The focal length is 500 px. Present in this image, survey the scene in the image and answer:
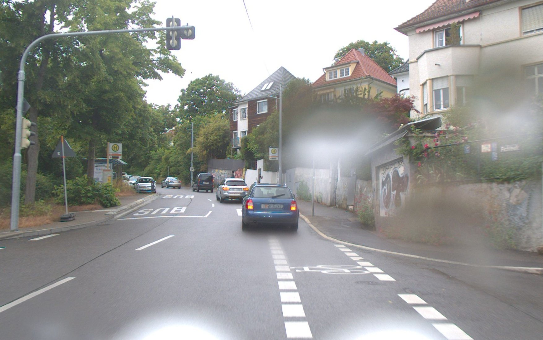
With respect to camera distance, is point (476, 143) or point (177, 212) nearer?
point (476, 143)

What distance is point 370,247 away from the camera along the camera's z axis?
11.5m

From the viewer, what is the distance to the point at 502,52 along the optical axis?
1048 inches

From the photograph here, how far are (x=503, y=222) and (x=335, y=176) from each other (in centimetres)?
1593

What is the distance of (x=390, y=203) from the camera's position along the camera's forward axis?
16.7m

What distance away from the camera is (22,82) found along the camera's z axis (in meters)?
17.3

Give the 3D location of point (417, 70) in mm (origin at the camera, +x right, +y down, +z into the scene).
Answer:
(8867, -5736, 30140)

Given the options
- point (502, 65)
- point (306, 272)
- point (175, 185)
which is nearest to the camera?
point (306, 272)

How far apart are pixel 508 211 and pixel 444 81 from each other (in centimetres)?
1828

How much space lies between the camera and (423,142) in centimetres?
1400

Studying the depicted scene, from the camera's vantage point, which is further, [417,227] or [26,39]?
[26,39]

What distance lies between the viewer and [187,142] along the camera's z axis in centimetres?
7433

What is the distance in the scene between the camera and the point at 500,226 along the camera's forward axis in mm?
10935

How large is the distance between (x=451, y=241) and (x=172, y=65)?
60.7ft

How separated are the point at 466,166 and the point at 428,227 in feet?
5.53

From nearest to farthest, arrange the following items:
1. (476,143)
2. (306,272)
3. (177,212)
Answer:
(306,272) < (476,143) < (177,212)

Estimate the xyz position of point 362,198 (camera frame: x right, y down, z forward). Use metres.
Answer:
(3.77, 1.12, 20.73)

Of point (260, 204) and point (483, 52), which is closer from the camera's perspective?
point (260, 204)

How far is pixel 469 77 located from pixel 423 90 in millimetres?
2840

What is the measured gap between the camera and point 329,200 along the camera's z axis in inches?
1057

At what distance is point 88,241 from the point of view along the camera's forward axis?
40.0 ft

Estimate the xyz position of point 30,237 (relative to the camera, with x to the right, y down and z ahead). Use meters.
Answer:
(-6.62, 1.77, 13.81)

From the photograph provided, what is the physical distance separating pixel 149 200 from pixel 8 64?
17.8m
